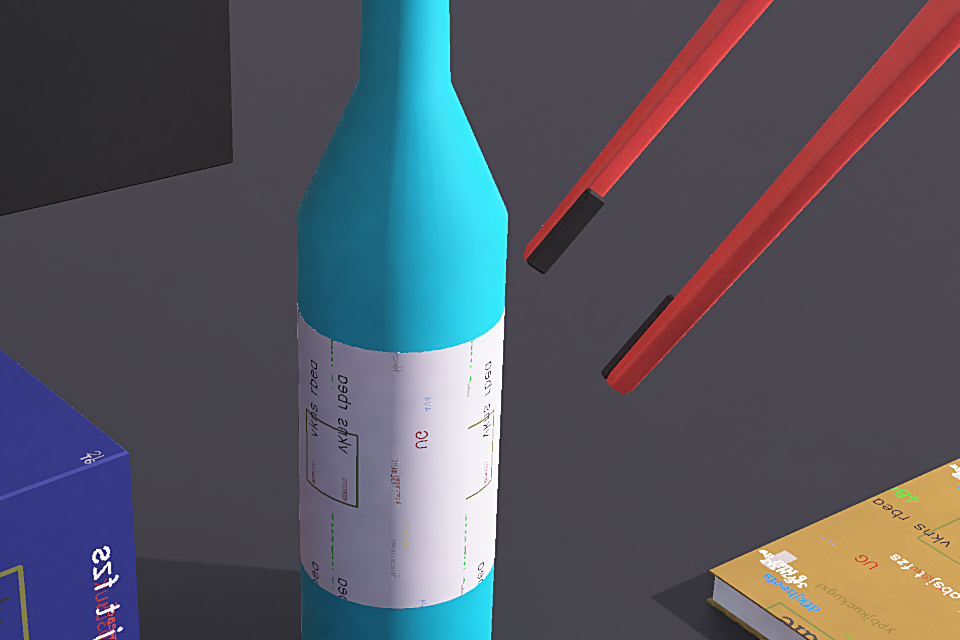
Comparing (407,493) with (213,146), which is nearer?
(407,493)

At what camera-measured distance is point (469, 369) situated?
0.77 metres

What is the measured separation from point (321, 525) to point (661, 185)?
0.50m

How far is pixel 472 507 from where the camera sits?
2.637 ft

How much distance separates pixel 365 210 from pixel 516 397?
0.30 metres

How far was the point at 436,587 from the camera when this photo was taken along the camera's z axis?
80.9 centimetres

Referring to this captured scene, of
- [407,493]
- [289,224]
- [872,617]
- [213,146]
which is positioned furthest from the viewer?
[289,224]

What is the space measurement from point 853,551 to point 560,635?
131 mm

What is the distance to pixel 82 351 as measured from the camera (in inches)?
41.65

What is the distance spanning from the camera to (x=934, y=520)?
3.014ft

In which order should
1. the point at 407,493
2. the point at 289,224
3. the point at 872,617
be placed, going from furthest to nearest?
the point at 289,224, the point at 872,617, the point at 407,493

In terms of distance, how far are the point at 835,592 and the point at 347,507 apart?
211mm

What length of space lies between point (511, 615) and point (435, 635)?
63 mm

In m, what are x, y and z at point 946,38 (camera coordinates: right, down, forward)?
(0.084, -0.051, 0.387)

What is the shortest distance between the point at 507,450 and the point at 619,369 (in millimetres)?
581

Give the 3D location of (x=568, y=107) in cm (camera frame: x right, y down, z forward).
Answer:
(5.6, -13.3, 135.2)

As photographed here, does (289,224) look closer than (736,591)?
No

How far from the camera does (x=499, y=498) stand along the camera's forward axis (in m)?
0.95

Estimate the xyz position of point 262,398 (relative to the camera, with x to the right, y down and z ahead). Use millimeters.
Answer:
(-103, 37, 1023)

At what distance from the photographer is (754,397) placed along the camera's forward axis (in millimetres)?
1038

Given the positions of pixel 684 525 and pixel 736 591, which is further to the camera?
pixel 684 525

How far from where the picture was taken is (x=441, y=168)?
2.434 feet

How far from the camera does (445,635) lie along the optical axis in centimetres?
82.3
